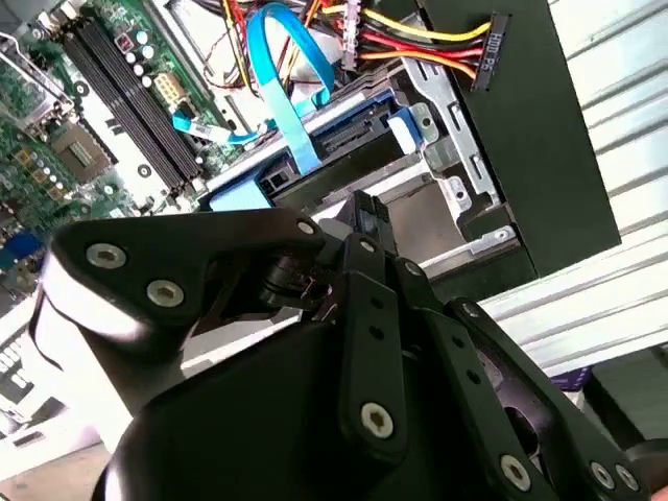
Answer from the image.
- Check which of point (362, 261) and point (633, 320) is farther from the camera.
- Point (633, 320)
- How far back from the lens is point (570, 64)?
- 29.4 cm
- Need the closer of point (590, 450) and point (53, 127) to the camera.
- Point (590, 450)
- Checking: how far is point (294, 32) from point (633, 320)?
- 40.3 cm
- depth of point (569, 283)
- 37.9 cm
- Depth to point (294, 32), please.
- 18.9 cm
